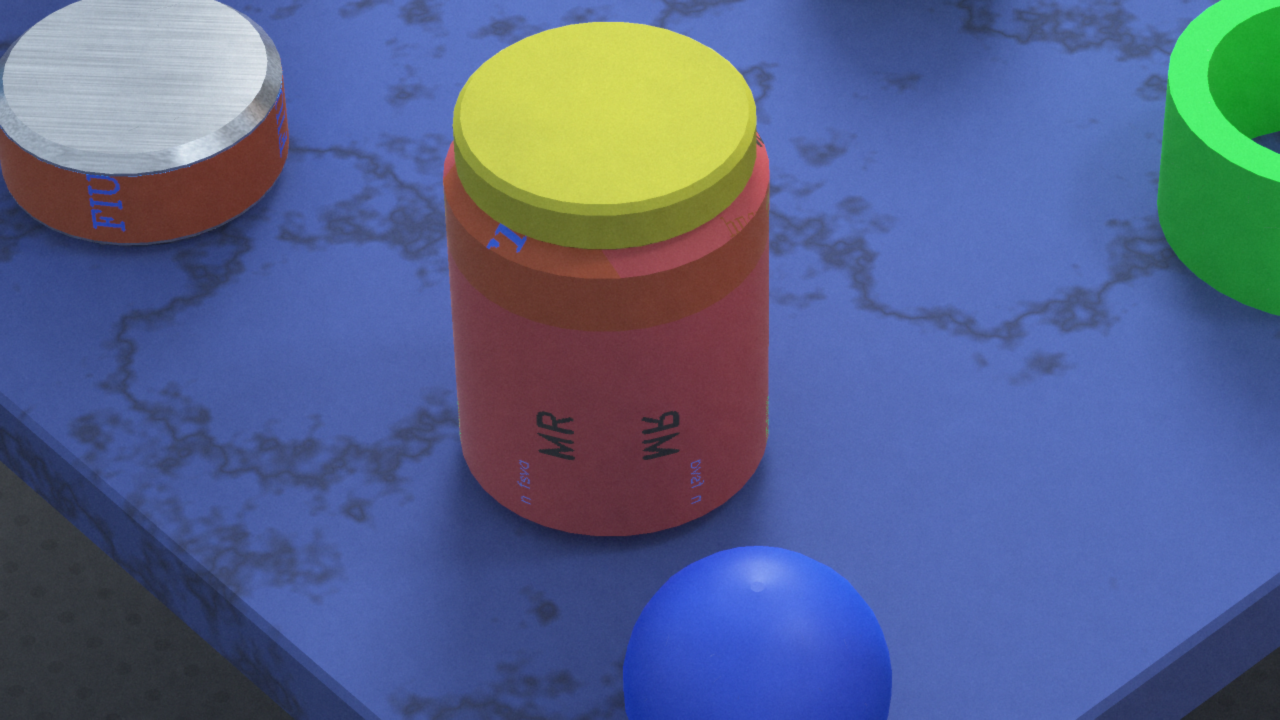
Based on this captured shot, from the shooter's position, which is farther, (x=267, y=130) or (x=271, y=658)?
(x=267, y=130)

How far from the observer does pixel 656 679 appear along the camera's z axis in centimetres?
100.4

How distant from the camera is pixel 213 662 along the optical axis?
2.001 metres

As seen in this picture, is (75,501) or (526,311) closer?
(526,311)

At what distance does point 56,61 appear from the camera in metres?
1.210

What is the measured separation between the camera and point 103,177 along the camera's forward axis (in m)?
1.180

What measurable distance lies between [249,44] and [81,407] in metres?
0.129

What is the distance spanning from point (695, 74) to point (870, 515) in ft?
0.438

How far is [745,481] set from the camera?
111.6 cm

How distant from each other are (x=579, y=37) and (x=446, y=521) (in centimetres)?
13.8

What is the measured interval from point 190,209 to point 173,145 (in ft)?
0.070

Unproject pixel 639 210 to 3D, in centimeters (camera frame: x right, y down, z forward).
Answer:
(0.0, -3.7, 103.2)

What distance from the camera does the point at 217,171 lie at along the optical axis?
1189mm

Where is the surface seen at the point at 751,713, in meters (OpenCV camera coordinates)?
(0.027, 0.085, 0.993)

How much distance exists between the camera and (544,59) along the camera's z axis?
3.524 ft

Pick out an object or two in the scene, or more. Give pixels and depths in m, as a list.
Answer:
- jar (609,278): 1.041 m

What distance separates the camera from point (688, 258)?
1.045 metres

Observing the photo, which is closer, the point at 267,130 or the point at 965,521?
the point at 965,521
